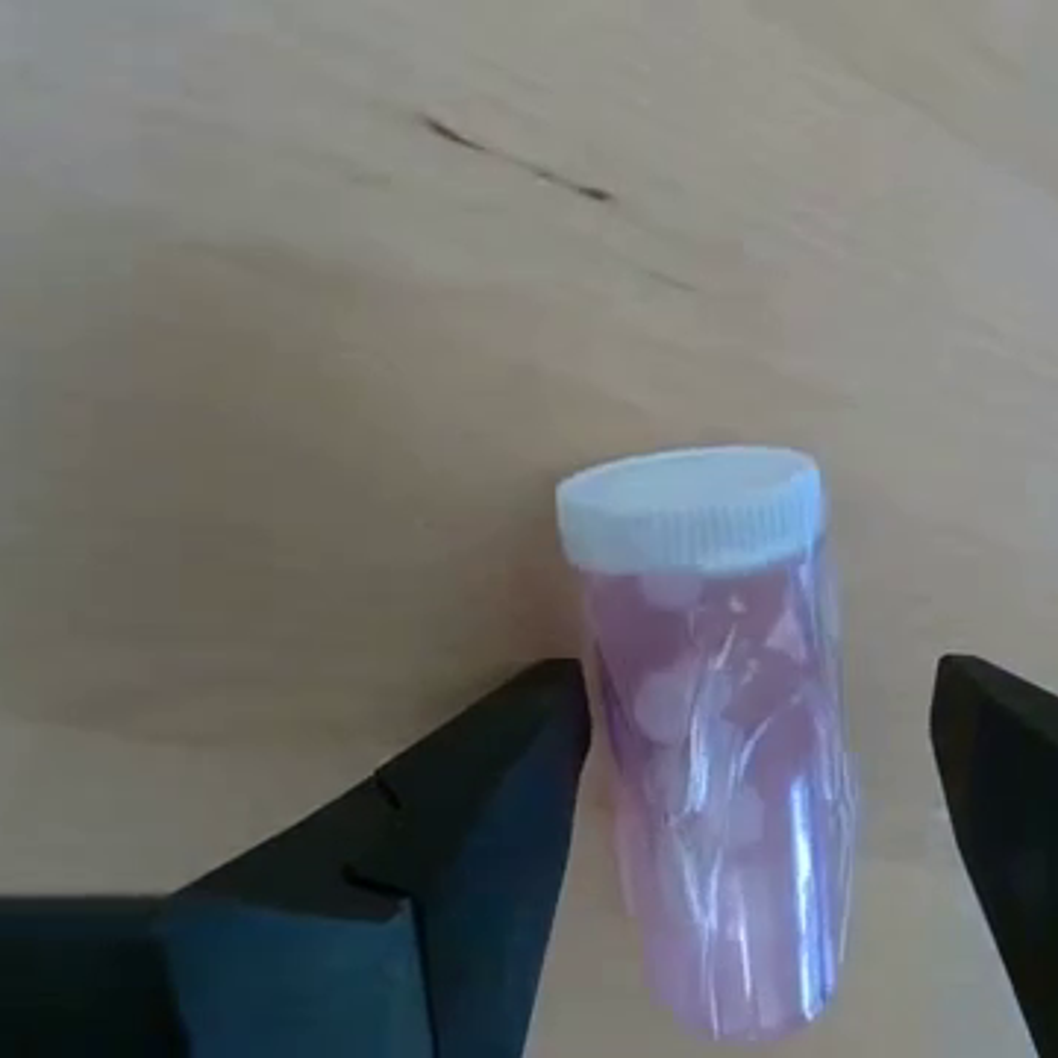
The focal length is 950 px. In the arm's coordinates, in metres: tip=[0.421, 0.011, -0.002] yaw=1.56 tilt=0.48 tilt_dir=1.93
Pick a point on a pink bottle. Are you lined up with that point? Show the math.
Pink bottle: pixel (692, 527)
Spot straight below the gripper: (746, 702)
Offset right in the picture ~ -0.010 m
Offset up in the picture ~ 0.022 m
Picture right, in the arm's axes = (cos(yaw), sin(yaw)) = (cos(1.56), sin(1.56)) = (0.011, 1.000)
Picture up, in the arm's axes = (-sin(yaw), cos(yaw)) = (-1.000, 0.011)
Move = offset right * picture right + offset up * picture up = -0.010 * (0.011, 1.000) + 0.022 * (-1.000, 0.011) = (-0.022, -0.010) m
New position = tip + move = (0.421, 0.011) + (-0.022, -0.010) = (0.399, 0.001) m
Distance to move = sqrt((-0.022)**2 + (-0.010)**2) = 0.024 m
Lined up (within 0.02 m)? 0.024 >= 0.02, so no
